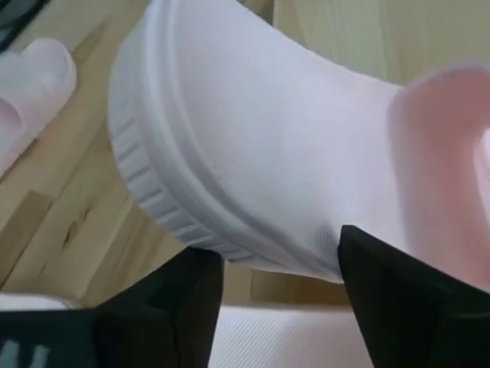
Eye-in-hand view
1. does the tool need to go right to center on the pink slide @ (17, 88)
No
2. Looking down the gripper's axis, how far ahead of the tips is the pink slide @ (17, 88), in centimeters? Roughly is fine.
About 31 cm, forward only.
